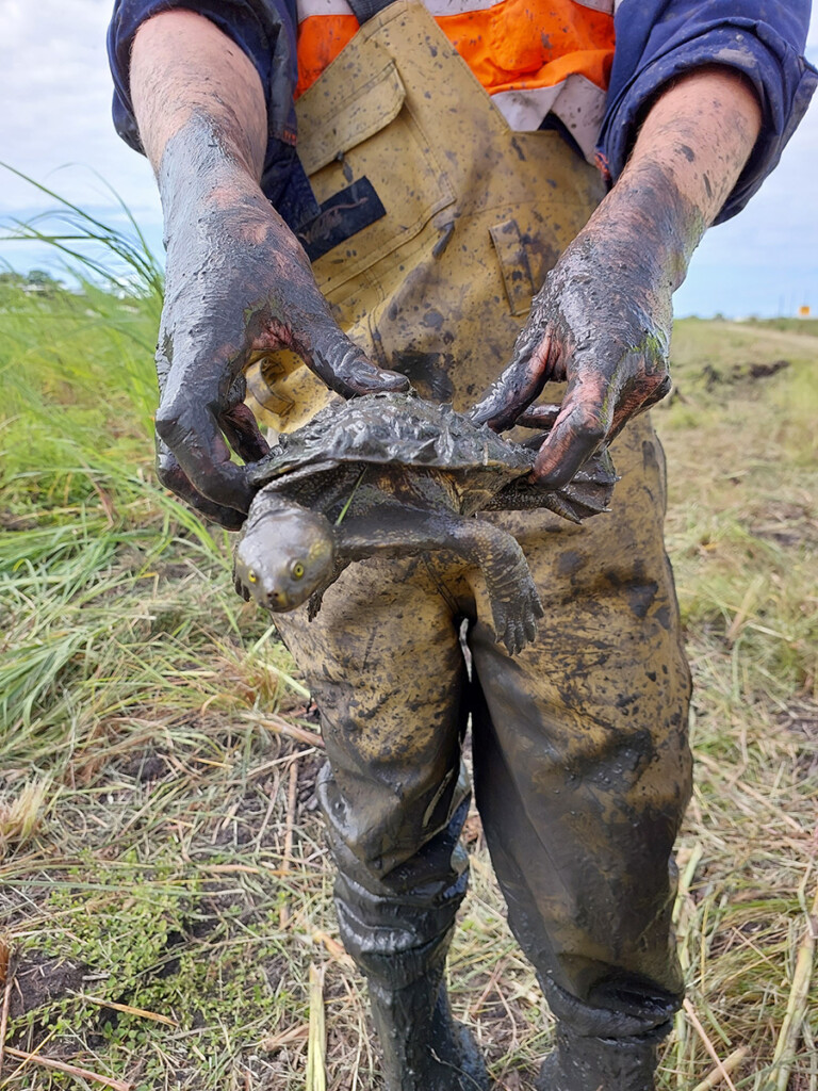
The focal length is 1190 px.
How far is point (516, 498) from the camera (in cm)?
66.0
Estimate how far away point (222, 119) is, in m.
0.692
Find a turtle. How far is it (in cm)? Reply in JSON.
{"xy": [401, 502], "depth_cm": 61.5}
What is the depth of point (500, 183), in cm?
75.8
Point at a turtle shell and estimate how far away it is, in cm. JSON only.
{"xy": [392, 441], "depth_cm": 58.7}
